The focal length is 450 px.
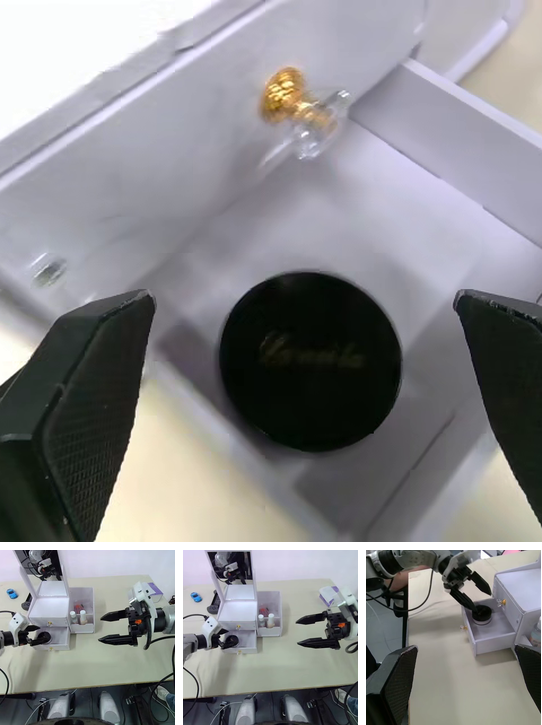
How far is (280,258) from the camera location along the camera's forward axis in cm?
18.7

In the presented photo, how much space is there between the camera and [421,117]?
18.1 centimetres

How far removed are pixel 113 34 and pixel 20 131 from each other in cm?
2.7

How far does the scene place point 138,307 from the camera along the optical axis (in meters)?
0.090

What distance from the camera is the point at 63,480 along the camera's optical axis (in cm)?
5.9

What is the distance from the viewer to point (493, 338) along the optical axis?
0.287 feet

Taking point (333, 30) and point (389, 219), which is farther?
point (389, 219)

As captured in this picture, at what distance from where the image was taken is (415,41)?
162 millimetres

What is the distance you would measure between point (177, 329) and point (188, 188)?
0.071 metres

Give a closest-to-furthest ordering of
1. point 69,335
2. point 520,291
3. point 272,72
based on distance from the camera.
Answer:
point 69,335, point 272,72, point 520,291

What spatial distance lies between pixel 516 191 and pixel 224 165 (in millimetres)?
125

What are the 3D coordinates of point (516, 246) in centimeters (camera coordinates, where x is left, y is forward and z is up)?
(-10.7, 19.4, 1.1)

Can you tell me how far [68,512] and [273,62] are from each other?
99mm

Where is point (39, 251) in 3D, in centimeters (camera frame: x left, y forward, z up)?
(4.8, 9.0, 0.4)

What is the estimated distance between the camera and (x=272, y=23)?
0.320 feet

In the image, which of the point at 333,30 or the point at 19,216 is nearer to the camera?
the point at 19,216

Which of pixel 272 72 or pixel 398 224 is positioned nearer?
pixel 272 72

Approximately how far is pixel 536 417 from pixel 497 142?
12.6 cm

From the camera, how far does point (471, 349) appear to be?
0.098 m

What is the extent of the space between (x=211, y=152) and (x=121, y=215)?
0.028 m

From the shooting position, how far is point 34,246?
0.088 m

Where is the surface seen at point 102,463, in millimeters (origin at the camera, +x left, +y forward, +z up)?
(27, 70, -31)

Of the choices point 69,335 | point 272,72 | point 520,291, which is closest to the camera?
point 69,335
